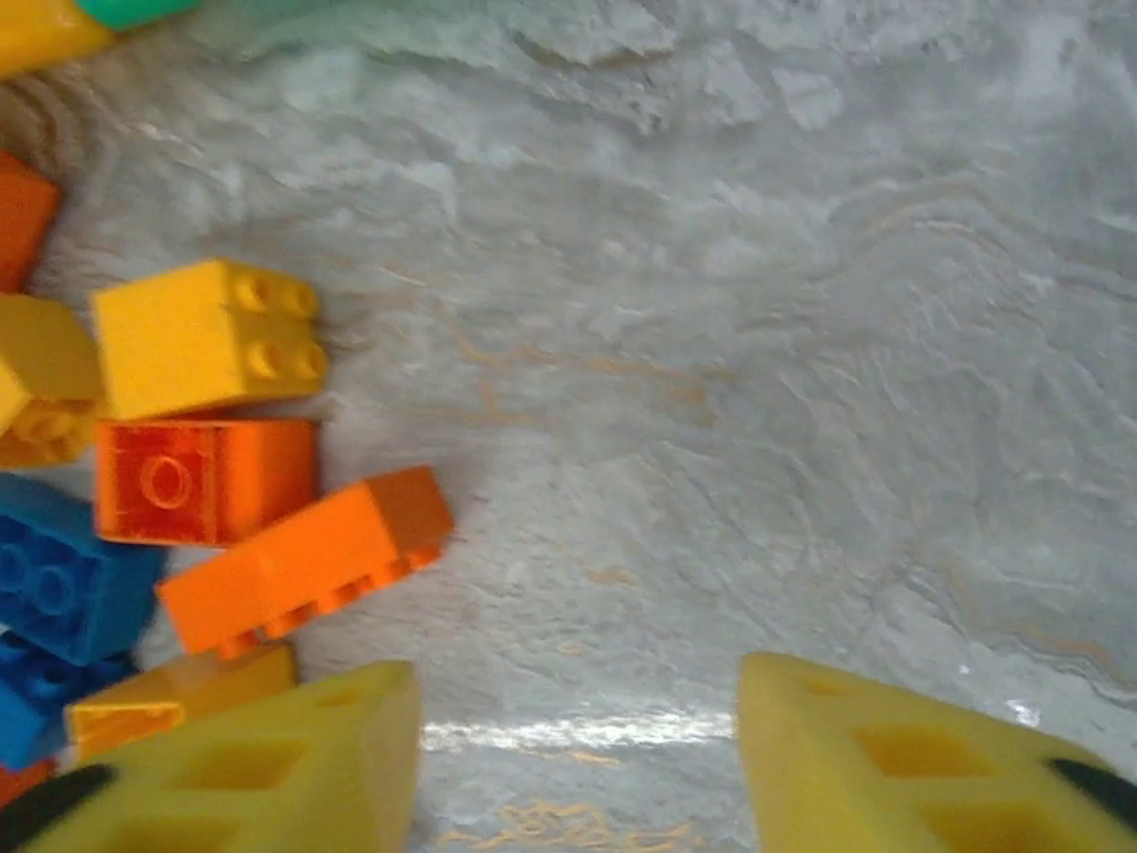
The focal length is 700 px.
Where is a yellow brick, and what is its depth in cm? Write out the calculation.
Pixel: (215, 333)
Endpoints: (199, 263), (220, 406)
Span in pixels = √((220 - 199)² + (406 - 263)²) = 145 px
Real span ≈ 3.3 cm
Depth = focal length · real span / span in pixels = 700 · 3.3 / 145 = 15.9 cm
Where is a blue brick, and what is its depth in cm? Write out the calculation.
Pixel: (77, 590)
Endpoints: (29, 640), (91, 514)
Span in pixels = √((91 - 29)² + (640 - 514)²) = 140 px
Real span ≈ 3.6 cm
Depth = focal length · real span / span in pixels = 700 · 3.6 / 140 = 18.0 cm
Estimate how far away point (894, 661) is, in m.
0.154
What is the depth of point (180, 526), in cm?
17.7
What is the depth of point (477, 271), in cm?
17.5
